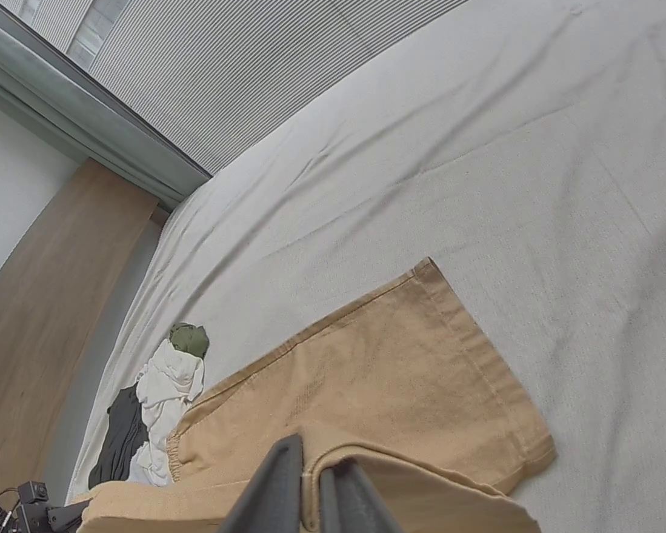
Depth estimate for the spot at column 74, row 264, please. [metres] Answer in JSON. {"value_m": 0.930}
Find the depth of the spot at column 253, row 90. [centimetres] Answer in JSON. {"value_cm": 107.2}
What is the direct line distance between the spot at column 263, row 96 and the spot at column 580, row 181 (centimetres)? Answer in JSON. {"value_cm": 111.0}
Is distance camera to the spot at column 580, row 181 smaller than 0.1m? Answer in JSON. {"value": false}
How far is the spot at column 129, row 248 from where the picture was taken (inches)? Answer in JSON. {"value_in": 44.8}
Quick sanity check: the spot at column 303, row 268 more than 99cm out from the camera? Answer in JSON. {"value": false}
